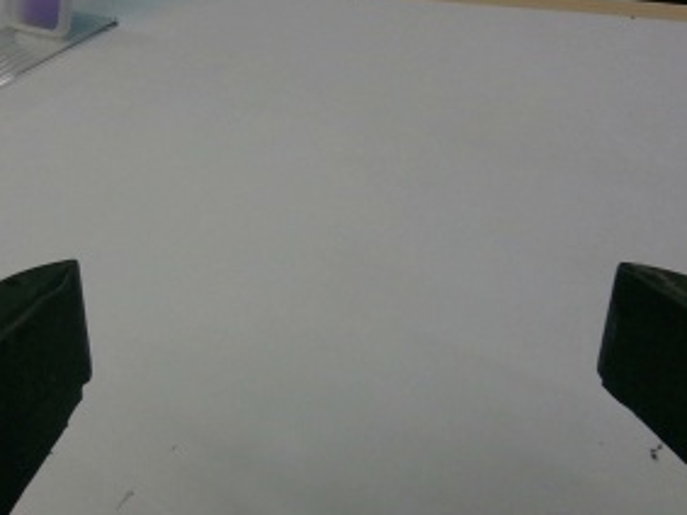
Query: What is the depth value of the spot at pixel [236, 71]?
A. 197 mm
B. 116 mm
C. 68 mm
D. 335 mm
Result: D
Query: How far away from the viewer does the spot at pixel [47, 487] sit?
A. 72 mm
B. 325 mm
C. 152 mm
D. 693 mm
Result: C
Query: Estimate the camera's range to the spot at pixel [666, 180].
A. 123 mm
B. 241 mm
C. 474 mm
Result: B
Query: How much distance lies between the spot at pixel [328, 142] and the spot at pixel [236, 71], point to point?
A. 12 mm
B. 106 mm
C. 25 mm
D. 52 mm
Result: B
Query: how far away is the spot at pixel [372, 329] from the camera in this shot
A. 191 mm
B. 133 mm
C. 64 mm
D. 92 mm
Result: A
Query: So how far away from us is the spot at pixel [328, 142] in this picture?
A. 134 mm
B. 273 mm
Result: B
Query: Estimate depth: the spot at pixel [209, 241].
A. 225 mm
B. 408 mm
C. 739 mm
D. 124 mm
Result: A
